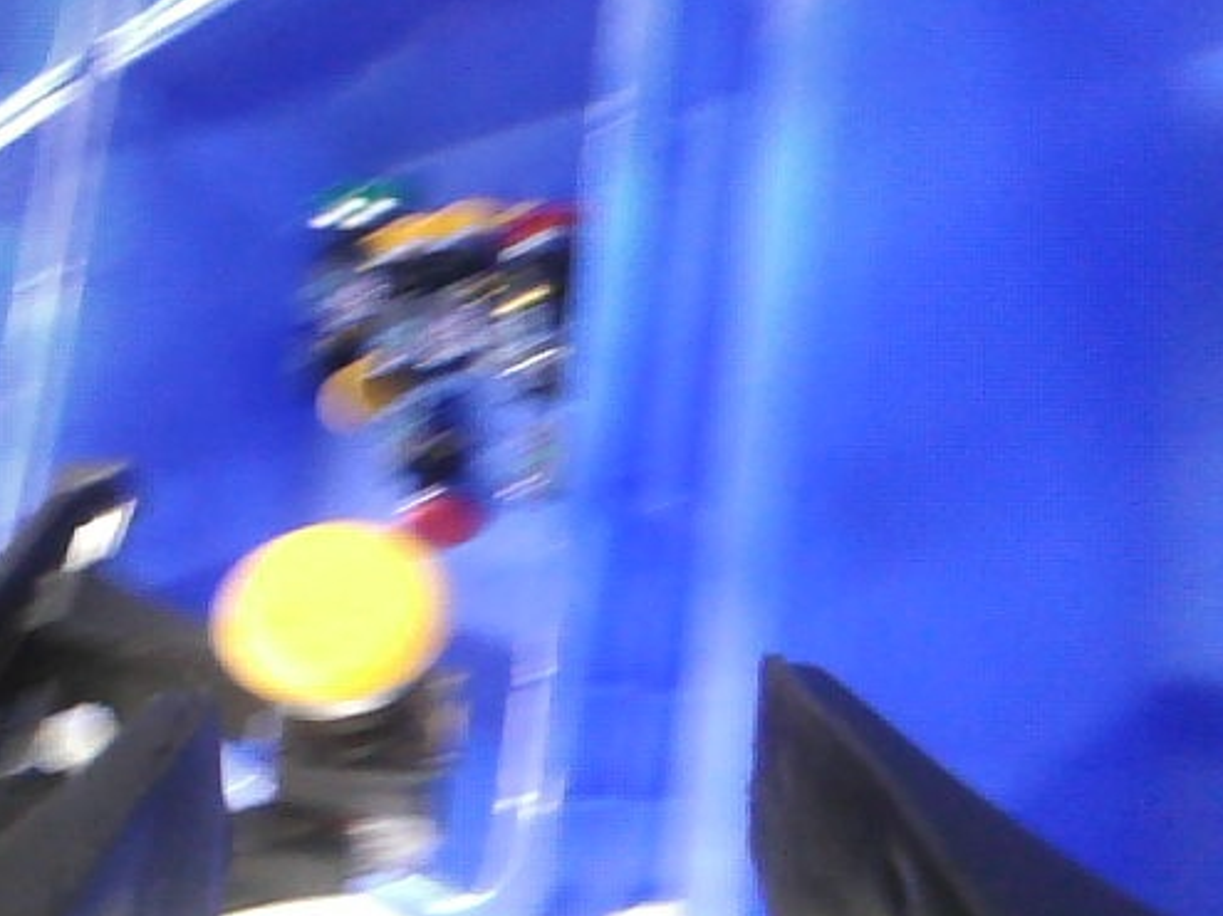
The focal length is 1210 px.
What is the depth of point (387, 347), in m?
0.599
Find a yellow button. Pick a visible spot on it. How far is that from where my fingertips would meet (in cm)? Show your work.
Where the fingertips would meet: at (487, 766), depth ≈ 11.7 cm
Yellow button: at (330, 617), depth ≈ 19.6 cm
Ahead = object depth - fingertip depth = 19.6 - 11.7 = 7.9 cm
Right of the fingertips ≈ -2.5 cm
Down from the fingertips ≈ -0.3 cm
Total distance = √(ahead² + right² + down²) = √(7.9² + (-2.5)² + (-0.3)²) = 8.3 cm
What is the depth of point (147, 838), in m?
0.094
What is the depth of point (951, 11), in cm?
26.0
